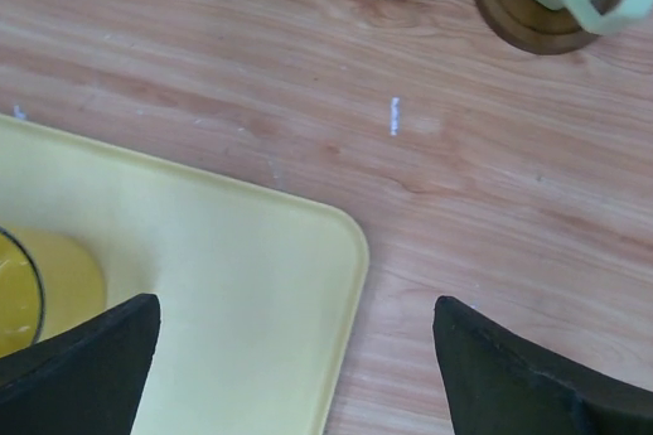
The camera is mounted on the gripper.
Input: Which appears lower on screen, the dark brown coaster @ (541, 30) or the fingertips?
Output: the fingertips
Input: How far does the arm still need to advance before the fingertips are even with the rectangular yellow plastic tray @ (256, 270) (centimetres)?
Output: about 11.5 cm
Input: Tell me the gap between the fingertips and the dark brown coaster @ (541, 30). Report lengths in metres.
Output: about 0.290 m
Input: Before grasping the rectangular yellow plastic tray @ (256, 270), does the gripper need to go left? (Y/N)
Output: Y
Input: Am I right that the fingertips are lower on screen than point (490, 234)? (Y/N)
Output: Y
